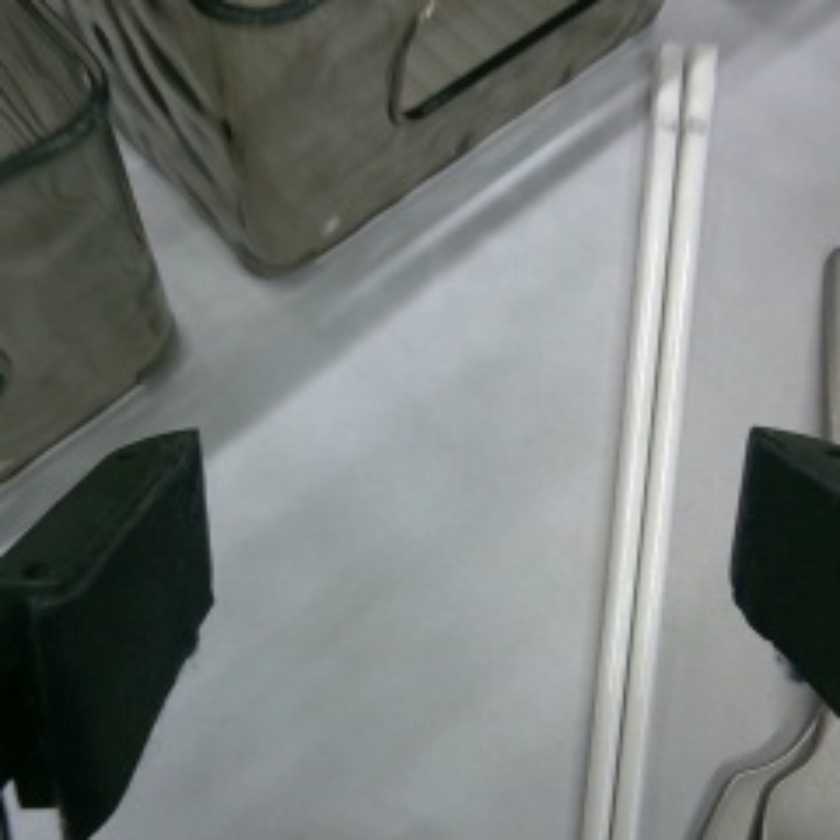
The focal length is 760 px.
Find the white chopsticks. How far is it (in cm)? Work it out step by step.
Location: (656, 439)
Edge pixels: (622, 440), (678, 445)
Apparent span = √((678 − 622)² + (445 − 440)²) = 56 px
Actual span ≈ 1.4 cm
Distance = focal length × actual span / apparent span = 760 × 1.4 / 56 = 19.0 cm
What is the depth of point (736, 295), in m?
0.196
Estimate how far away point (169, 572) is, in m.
0.084
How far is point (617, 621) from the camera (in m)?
0.162
